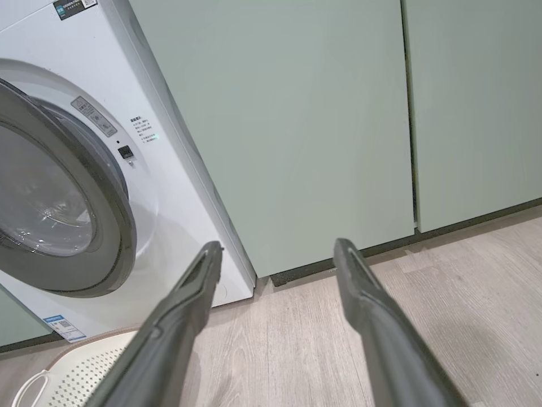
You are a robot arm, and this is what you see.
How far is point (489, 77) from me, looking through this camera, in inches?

19.8

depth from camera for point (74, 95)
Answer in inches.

19.1

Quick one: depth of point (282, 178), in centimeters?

58.0

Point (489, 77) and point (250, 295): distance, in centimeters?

72.3

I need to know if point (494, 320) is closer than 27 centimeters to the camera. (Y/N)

N.

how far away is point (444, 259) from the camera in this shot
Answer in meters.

0.688

